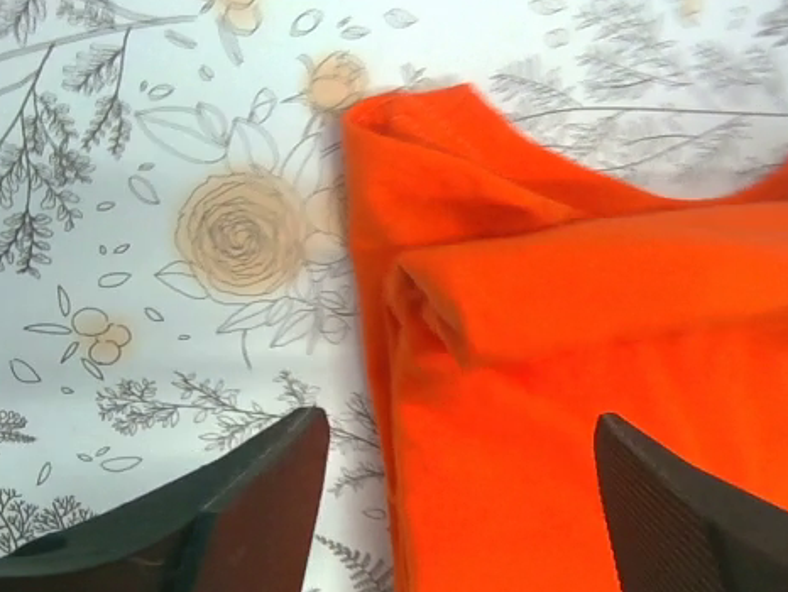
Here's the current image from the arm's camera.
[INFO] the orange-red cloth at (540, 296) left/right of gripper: right
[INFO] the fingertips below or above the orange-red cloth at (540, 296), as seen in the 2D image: below
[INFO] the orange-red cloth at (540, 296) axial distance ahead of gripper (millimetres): 45
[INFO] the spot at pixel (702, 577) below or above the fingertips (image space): below
